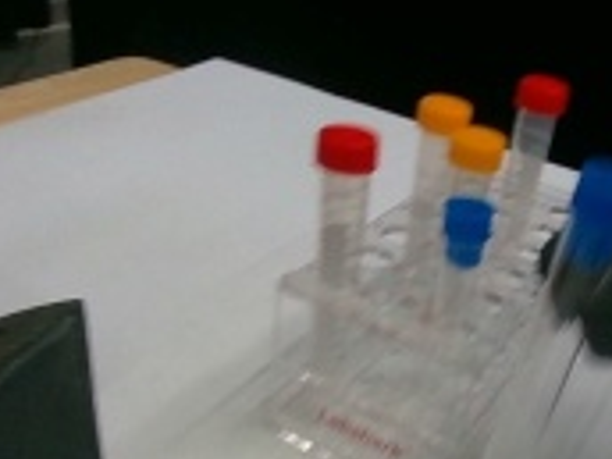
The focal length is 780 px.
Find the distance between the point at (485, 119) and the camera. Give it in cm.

The point at (485, 119) sits about 105.6 cm away.

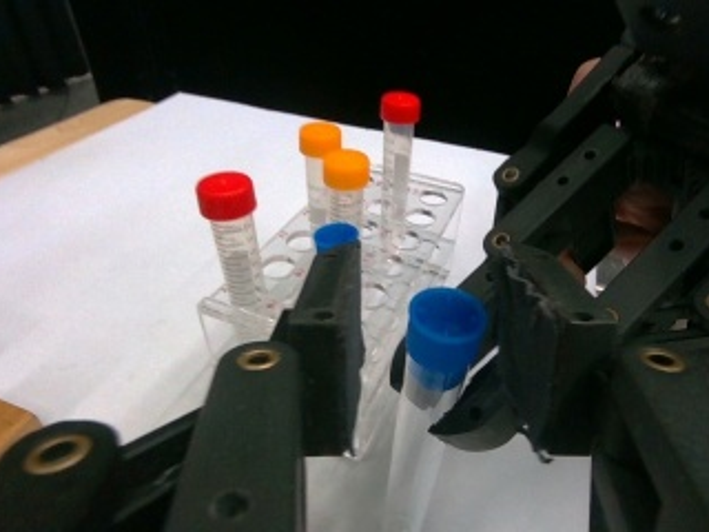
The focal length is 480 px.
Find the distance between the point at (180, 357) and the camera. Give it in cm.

The point at (180, 357) sits about 28.1 cm away.

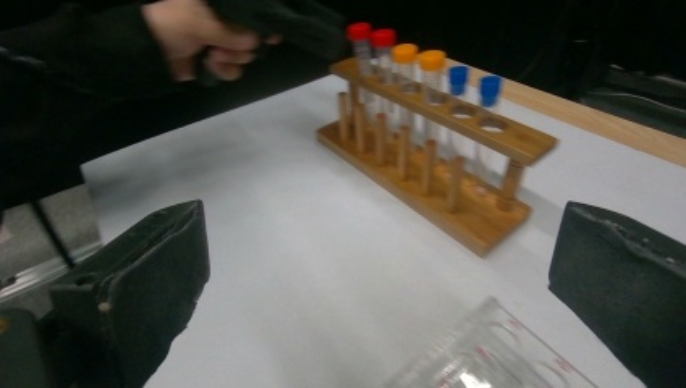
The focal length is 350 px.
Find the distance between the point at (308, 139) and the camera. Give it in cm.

The point at (308, 139) sits about 44.0 cm away.

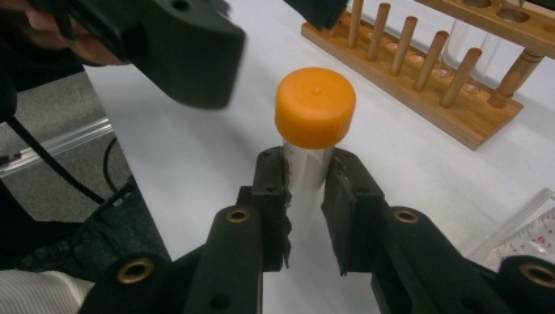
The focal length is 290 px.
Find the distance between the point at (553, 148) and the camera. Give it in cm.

The point at (553, 148) sits about 24.6 cm away.

